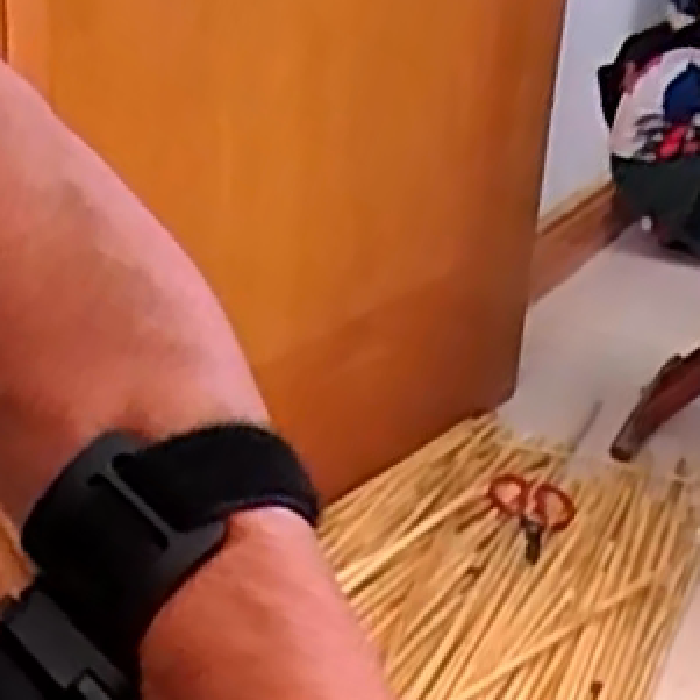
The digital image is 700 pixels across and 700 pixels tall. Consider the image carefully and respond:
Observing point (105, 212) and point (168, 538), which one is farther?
point (105, 212)

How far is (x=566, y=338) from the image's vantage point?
1803mm

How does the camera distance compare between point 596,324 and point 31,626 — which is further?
point 596,324

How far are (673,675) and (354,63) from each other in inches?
25.34

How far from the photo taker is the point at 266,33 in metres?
1.17

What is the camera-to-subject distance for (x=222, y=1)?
109.3 centimetres

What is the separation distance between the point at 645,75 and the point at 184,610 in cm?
123.3

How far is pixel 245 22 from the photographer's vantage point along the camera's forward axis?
112.7cm

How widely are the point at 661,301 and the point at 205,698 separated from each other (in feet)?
5.72

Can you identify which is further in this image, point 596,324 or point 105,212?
point 596,324

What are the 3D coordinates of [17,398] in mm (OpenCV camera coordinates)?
(-71, 10, 275)

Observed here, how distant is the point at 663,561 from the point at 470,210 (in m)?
0.52

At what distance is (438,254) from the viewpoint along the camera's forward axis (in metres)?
1.50

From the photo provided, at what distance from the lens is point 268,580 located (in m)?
0.25

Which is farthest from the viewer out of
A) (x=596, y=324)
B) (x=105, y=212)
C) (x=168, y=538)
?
(x=596, y=324)

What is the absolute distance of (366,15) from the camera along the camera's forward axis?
1.25 meters

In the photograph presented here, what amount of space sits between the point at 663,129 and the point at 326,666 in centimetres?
119.2

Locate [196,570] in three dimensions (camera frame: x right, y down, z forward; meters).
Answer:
(-0.030, 0.043, 0.252)

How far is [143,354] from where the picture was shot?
27.8 cm

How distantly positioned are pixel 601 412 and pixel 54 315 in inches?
56.15

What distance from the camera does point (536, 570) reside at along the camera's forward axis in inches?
49.13

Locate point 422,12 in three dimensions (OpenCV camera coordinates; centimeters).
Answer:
(7.2, -33.5, 132.5)

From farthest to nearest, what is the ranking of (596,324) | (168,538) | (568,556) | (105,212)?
(596,324)
(568,556)
(105,212)
(168,538)
